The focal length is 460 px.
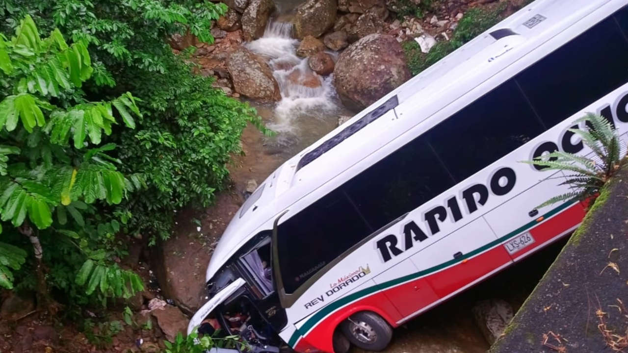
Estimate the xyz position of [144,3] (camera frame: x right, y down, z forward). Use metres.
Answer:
(-1.84, -1.87, 4.96)

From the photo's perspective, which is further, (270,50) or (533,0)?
(270,50)

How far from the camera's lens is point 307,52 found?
11.7 metres

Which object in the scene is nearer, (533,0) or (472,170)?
(472,170)

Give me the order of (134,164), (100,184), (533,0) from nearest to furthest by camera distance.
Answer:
(100,184) → (134,164) → (533,0)

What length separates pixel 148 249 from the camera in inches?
263

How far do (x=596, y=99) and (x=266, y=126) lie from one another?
6.81 meters

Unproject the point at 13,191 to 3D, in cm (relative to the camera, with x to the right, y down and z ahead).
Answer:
(-180, 9, 274)

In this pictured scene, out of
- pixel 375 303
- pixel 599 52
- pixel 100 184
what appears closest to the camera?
pixel 100 184

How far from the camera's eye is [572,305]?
88.3 inches

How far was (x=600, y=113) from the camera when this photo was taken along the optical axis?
4141 millimetres

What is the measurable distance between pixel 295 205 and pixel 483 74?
218cm

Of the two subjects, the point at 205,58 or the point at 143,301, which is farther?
the point at 205,58

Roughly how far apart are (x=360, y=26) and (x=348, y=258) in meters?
8.38

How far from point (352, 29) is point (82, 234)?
9258 millimetres

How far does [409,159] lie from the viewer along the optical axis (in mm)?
4332

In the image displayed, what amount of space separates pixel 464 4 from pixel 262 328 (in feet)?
28.1

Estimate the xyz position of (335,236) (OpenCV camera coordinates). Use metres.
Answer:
(0.21, 0.60, 4.58)

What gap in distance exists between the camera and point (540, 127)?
4.18 metres

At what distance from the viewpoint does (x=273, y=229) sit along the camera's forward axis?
4.73 meters

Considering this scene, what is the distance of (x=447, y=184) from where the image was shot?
4.35m

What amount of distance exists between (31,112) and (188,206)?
4.37 metres

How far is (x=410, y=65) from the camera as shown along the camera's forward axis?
9875mm
